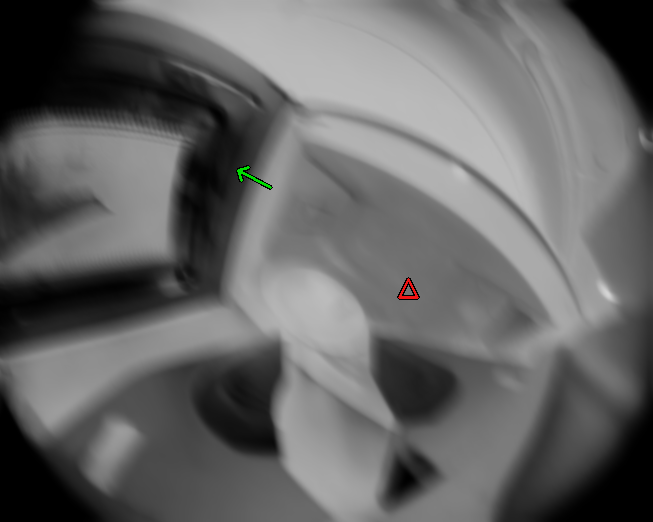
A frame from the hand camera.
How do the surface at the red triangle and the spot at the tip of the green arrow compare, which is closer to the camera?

The spot at the tip of the green arrow is in front.

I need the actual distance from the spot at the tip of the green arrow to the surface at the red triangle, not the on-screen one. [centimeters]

I get 38.1 centimetres.

